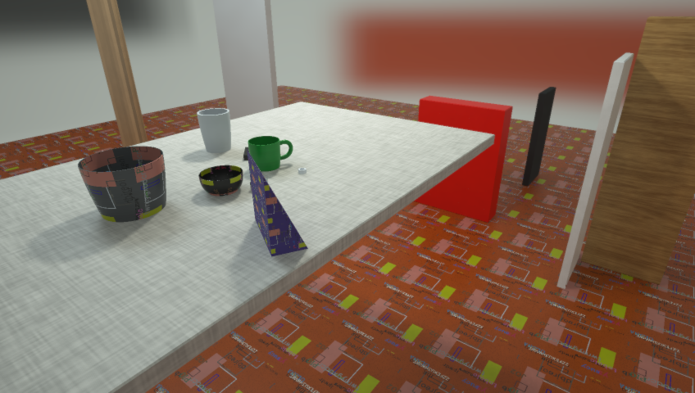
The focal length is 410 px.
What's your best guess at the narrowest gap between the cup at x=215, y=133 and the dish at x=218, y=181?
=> 7.6 inches.
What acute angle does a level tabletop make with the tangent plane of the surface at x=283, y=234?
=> 90 deg.
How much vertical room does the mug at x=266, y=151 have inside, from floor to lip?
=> 2.4 inches.
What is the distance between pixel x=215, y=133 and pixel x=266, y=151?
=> 7.6 inches.
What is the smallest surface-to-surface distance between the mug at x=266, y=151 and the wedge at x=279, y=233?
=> 8.5 inches.
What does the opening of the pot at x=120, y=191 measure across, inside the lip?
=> 5.1 inches.
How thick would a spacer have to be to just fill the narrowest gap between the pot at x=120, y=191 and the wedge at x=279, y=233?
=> 6.7 inches.
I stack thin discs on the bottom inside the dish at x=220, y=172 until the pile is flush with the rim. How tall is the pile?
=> 1.2 inches.
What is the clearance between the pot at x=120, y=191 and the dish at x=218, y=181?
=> 2.3 inches.
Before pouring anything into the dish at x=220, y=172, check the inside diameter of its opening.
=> 3.2 inches.
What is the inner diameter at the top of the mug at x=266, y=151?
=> 2.7 inches.
